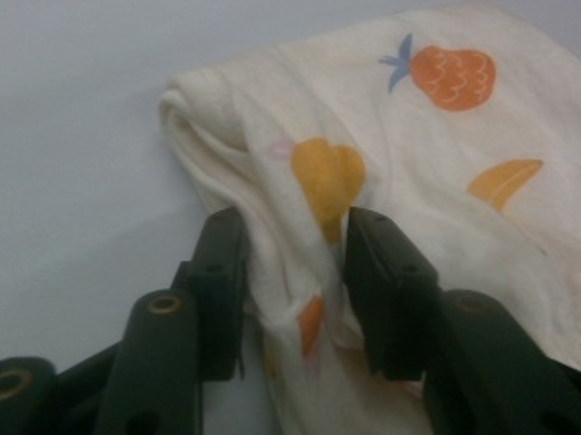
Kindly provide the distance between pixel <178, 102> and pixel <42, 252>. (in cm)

Just about 5.3 cm.

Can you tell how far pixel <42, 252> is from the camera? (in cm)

I'd estimate 9.8 cm.

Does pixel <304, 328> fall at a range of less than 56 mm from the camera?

nope

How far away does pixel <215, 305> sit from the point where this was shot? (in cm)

About 6.9 cm from the camera.

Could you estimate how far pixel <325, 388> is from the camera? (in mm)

81 mm from the camera.

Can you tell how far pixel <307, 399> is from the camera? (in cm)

7.8 cm.

